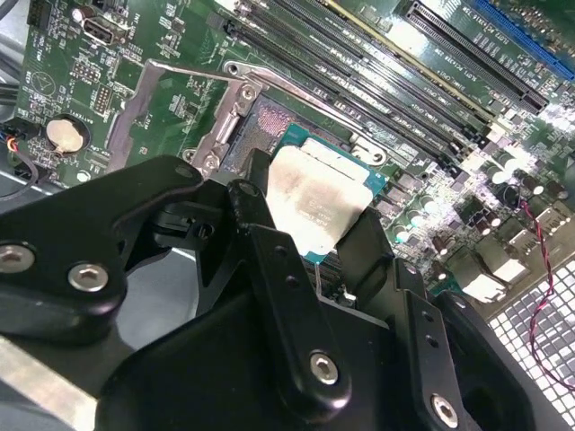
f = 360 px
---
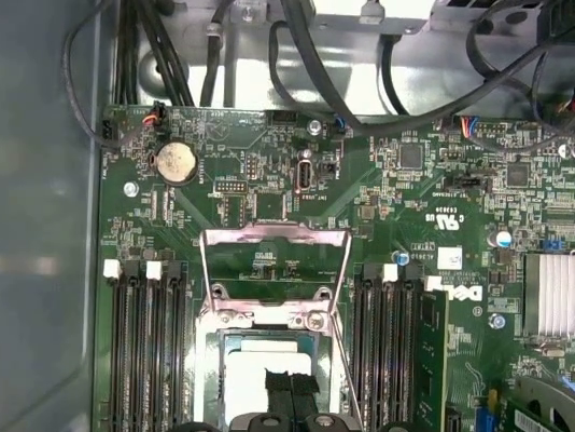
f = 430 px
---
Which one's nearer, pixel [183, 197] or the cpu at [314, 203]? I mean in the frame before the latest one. It's pixel [183, 197].
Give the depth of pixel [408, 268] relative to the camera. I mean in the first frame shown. 12.5 centimetres or so.
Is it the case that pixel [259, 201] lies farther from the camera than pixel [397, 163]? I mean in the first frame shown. no
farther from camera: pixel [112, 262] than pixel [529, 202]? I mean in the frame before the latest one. no
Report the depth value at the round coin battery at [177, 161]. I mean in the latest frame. Around 21.6 centimetres.
